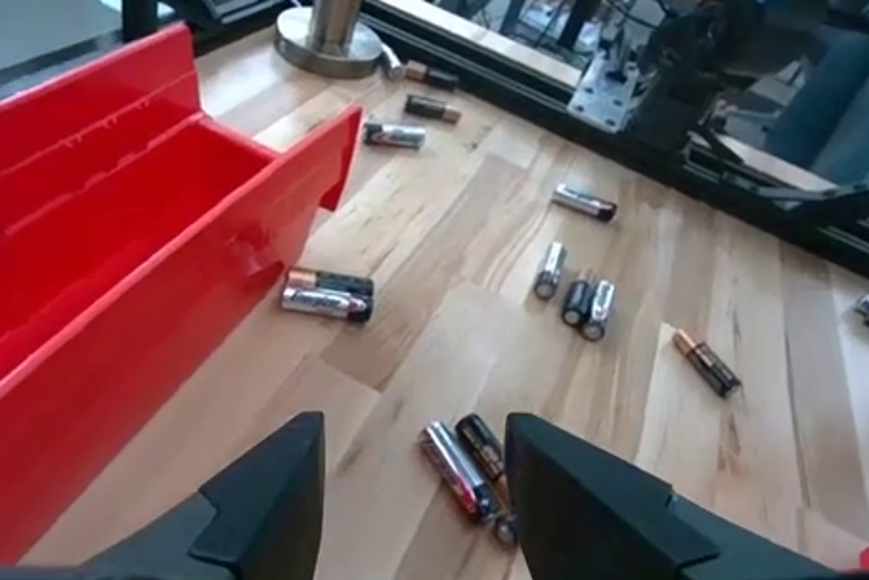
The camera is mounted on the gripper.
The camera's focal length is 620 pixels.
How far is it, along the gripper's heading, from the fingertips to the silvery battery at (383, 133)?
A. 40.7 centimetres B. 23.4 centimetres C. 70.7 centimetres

A.

